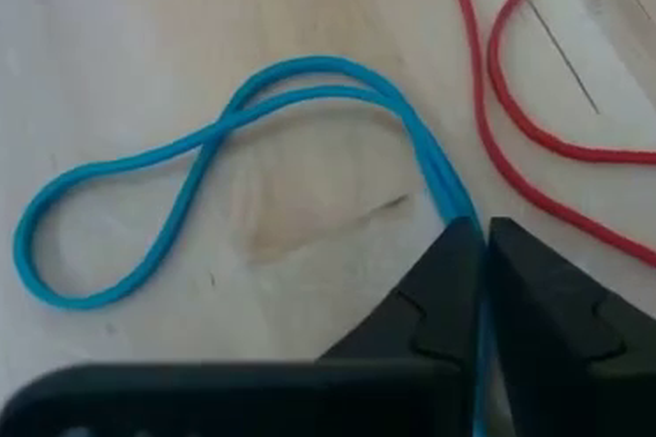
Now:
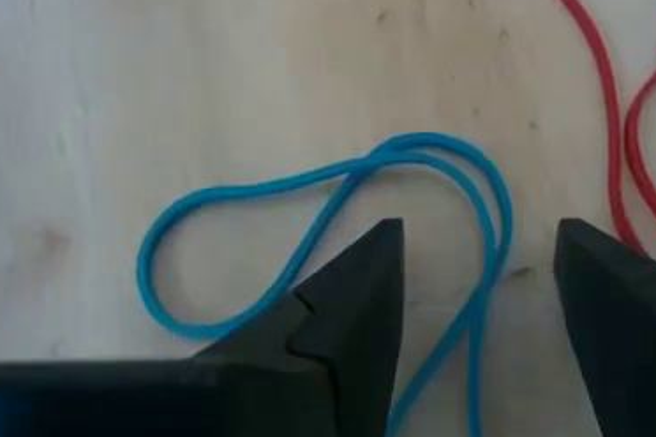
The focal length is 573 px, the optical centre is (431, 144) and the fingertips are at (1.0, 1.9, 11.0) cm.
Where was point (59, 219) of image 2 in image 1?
out of view
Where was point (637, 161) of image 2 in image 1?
[501, 83]
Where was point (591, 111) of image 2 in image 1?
[453, 40]
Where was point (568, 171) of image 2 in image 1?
[436, 99]
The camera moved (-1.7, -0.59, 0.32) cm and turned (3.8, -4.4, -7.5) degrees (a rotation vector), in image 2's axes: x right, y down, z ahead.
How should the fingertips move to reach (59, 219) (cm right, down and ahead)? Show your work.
Same point in image 1: out of view, so can't triangulate
Estimated depth ≈ 11.0 cm
Right of the camera = (x - centre x) × depth / focal length = (59 - 431) × 11.0 / 573 = -7.1 cm
Down from the camera = (y - centre y) × depth / focal length = (219 - 144) × 11.0 / 573 = 1.4 cm
Offset = (right, down, depth) - fingertips = (-7.1, 1.4, 11.0) - (1.0, 1.9, 11.0) = (-8.1, -0.5, 0.0) cm
Would closing now pinch that exact spot? no
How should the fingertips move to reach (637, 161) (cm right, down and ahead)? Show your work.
Same point in image 1: (501, 83)
Lens distortion: small
Corrected for the turn = (501, 83) rotated by (-3.8, 4.4, 7.5) degrees = (551, 133)
Disparity in x = 551 - 637 = -86 px
Pixels from centre = 551 - 431 = 120 px
Depth = (focal length × move right - pixels from centre × move ahead) / disparity = (573 × (-1.7) - 120 × 0.32) / (-86) = (-974.1 - 38.4) / (-86) = -1012.5 / (-86) = 11.8 cm
Right of the camera = (x - centre x) × depth / focal length = (637 - 431) × 11.8 / 573 = 4.2 cm
Down from the camera = (y - centre y) × depth / focal length = (161 - 144) × 11.8 / 573 = 0.4 cm
Offset = (right, down, depth) - fingertips = (4.2, 0.4, 11.8) - (1.0, 1.9, 11.0) = (3.2, -1.5, 0.8) cm
Would closing now pinch that exact spot? maybe
